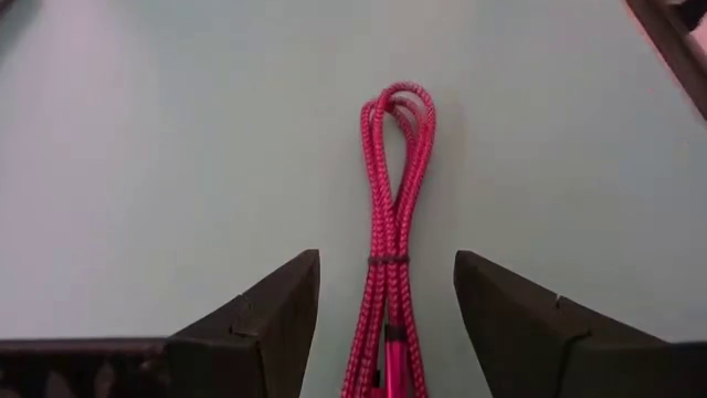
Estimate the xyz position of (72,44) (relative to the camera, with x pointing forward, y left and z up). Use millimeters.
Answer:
(204, 164, 90)

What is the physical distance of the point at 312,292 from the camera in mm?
93

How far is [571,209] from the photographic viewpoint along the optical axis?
0.147 metres

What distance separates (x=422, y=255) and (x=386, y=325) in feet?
0.103

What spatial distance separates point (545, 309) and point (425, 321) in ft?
0.201

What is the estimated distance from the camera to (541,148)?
0.163 meters

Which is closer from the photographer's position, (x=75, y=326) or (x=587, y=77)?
(x=75, y=326)

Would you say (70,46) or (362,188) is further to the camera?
(70,46)

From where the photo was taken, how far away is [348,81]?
18.6cm

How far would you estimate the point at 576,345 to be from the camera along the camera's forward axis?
57 mm

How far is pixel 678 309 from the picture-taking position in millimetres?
126

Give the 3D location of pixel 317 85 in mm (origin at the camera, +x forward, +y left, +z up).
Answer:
(184, 20, 60)

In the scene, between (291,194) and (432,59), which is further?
(432,59)

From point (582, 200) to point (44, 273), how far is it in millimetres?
216

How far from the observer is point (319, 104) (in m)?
0.177

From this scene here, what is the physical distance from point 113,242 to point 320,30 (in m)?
0.154

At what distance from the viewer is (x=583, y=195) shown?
15.0 cm
